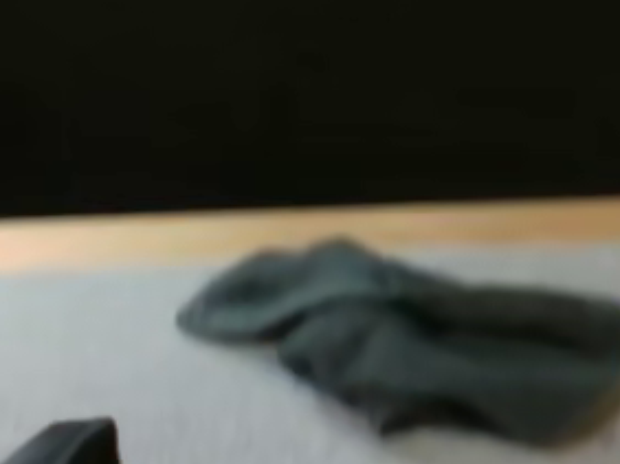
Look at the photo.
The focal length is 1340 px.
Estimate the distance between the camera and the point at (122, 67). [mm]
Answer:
1316 millimeters
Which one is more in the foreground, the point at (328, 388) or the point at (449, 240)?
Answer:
the point at (328, 388)
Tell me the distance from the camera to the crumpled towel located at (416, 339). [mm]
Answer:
618 millimeters
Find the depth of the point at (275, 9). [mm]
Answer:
1270 millimeters
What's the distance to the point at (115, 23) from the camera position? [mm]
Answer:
1304 millimeters
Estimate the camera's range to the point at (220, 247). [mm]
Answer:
835 millimeters
